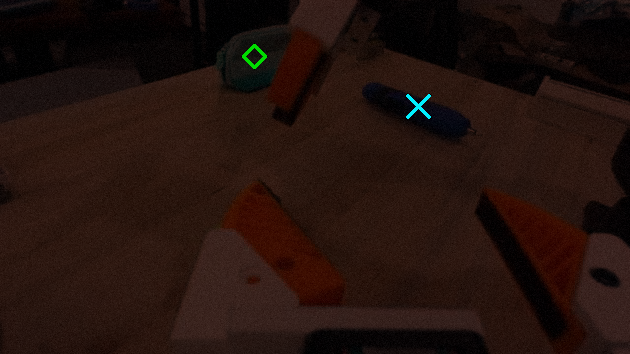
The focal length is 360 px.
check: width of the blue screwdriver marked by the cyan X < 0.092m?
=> Yep
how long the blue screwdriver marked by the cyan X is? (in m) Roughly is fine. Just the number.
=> 0.21
